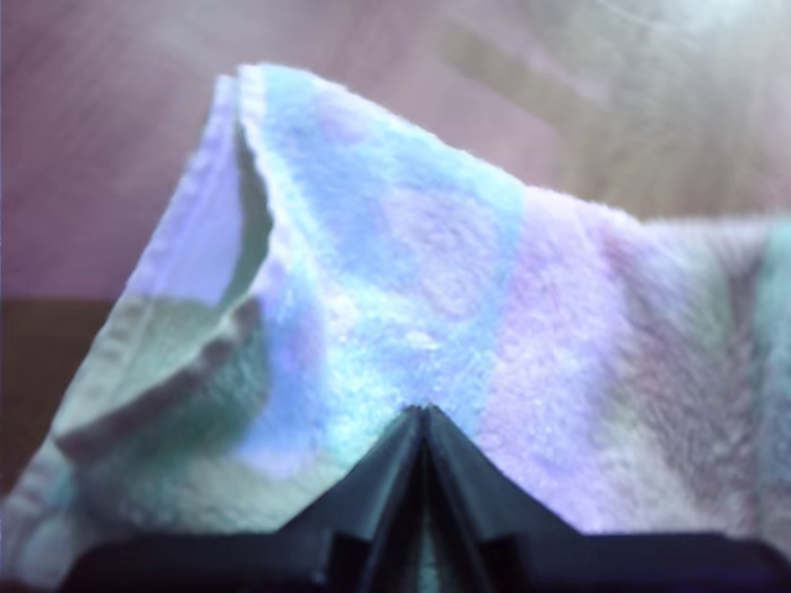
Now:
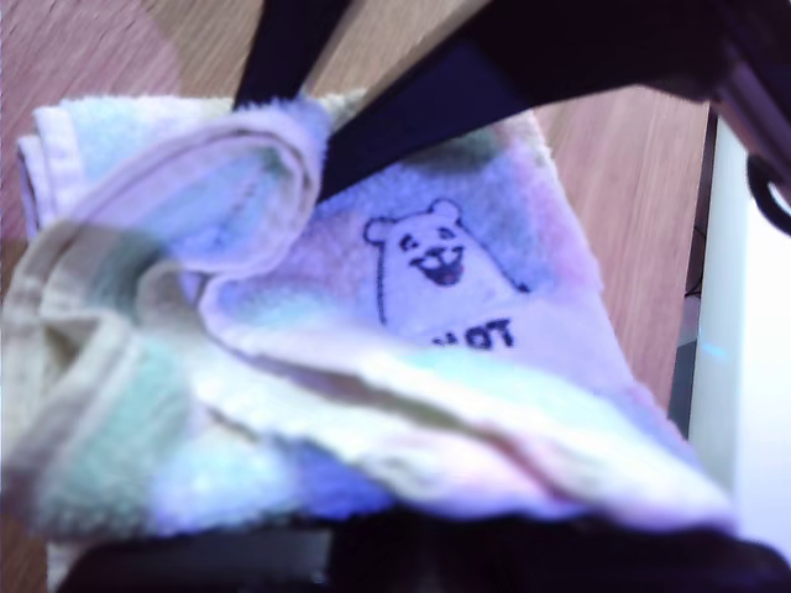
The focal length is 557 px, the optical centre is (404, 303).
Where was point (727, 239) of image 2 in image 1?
out of view
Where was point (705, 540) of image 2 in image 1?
on the gripper
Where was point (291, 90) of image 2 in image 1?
moved
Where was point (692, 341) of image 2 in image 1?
out of view
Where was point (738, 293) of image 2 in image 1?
out of view
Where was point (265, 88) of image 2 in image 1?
moved
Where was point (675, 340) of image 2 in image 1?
out of view
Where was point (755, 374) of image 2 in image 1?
out of view
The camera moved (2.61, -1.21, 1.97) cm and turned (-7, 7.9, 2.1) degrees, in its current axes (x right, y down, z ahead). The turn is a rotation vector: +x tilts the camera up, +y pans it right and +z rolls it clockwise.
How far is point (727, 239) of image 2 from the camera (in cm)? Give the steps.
Match in image 1: out of view, so can't triangulate
Estimated depth ≈ 22.2 cm
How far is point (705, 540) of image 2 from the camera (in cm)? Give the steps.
Match in image 1: it moves with the camera, so can't triangulate
Estimated depth ≈ 5.6 cm
